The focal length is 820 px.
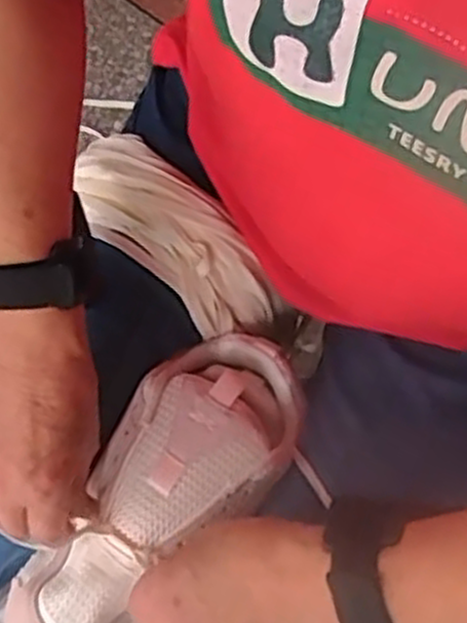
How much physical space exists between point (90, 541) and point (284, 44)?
31.5cm

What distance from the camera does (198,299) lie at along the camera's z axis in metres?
0.521

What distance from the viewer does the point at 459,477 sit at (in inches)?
18.96

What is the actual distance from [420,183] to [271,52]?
3.08 inches

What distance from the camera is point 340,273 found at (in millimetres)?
454

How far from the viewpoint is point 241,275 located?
1.727 ft

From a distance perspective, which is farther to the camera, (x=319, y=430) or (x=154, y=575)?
(x=319, y=430)

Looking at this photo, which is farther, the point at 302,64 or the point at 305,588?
the point at 305,588

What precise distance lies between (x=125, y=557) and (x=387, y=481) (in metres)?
0.153

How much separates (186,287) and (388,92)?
24.7 centimetres

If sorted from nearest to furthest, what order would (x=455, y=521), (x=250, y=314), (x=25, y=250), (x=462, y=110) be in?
(x=462, y=110), (x=455, y=521), (x=25, y=250), (x=250, y=314)

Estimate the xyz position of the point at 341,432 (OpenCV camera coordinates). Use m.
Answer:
(0.063, 0.071, 0.499)

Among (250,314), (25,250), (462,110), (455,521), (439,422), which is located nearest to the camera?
(462,110)

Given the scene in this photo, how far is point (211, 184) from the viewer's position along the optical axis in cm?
51.7

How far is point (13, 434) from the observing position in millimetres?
434

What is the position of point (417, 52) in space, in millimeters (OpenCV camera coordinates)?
(61, -86, 271)

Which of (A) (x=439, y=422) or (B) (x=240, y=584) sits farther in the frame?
(A) (x=439, y=422)

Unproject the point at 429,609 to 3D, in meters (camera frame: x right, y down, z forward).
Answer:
(0.077, 0.117, 0.345)

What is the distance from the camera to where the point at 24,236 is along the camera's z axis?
15.83 inches

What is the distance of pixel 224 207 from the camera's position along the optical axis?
517 mm

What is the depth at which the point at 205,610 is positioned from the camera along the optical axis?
0.398 metres

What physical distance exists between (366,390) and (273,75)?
0.796 ft

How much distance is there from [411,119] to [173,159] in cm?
24.7
